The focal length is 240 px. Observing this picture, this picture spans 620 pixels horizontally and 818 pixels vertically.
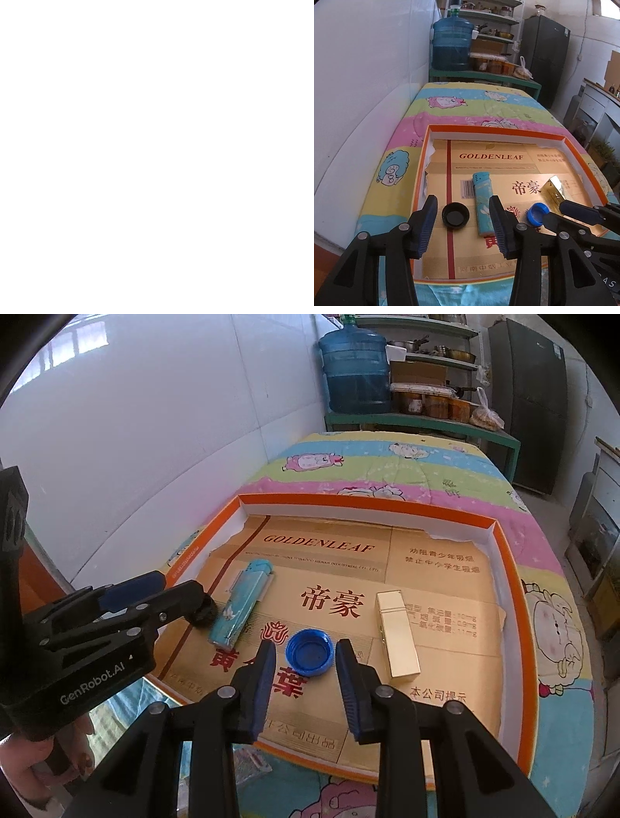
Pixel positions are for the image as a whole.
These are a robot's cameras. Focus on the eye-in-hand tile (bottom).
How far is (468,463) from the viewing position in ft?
1.168

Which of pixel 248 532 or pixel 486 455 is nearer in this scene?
pixel 248 532

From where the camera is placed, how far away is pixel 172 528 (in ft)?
0.922

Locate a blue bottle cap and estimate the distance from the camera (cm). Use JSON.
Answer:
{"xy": [310, 651], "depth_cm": 15.3}

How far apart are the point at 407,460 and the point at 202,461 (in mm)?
355

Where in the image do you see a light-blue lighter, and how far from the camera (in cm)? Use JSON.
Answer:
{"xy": [242, 606], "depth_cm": 17.7}

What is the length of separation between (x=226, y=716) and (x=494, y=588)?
0.215m

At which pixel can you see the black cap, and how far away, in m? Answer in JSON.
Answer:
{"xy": [204, 615], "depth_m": 0.183}

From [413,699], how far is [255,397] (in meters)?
0.554

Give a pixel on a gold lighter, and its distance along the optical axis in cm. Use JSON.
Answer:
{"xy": [399, 634], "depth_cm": 13.6}

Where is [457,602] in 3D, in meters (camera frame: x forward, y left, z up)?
(0.161, -0.118, -0.014)

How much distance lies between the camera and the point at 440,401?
0.607 m

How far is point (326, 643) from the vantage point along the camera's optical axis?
15.0 cm

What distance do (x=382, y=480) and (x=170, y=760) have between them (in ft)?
1.228

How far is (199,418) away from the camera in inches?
10.62

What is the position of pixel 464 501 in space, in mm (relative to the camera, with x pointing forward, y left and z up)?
(260, -214, 113)

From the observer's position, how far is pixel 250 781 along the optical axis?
3.90 inches

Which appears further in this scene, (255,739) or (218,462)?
(218,462)

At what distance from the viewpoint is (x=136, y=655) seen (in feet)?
0.243

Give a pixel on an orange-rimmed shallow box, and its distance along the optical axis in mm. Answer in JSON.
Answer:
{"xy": [508, 562], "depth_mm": 149}

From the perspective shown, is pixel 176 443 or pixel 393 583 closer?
pixel 393 583

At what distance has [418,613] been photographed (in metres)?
0.161
